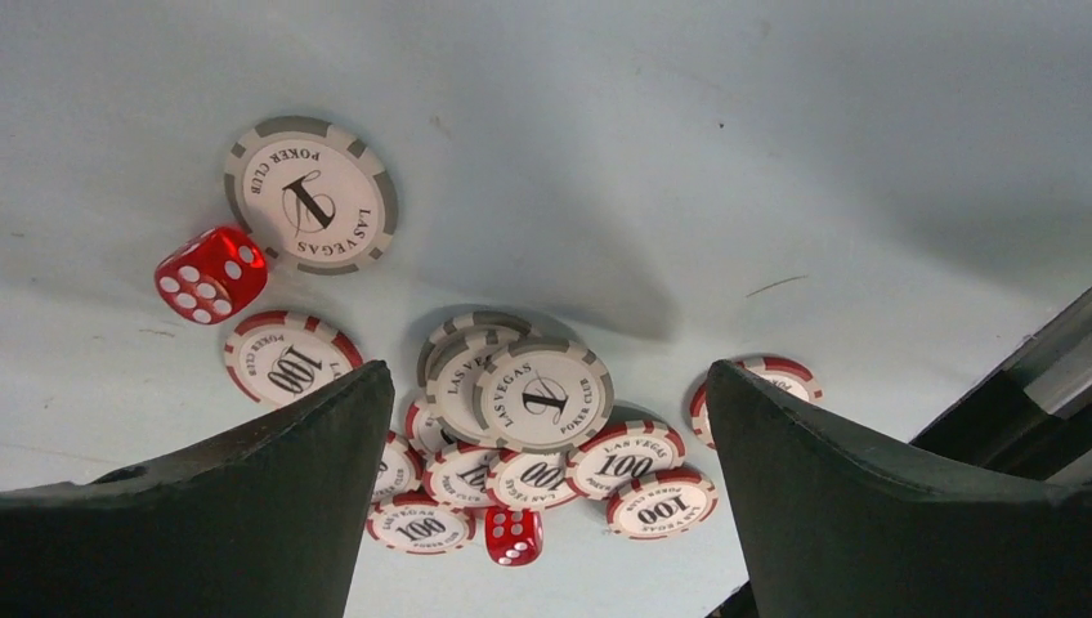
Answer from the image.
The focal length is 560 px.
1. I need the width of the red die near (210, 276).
About 2.3 centimetres.
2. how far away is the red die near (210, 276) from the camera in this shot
About 12.6 centimetres.
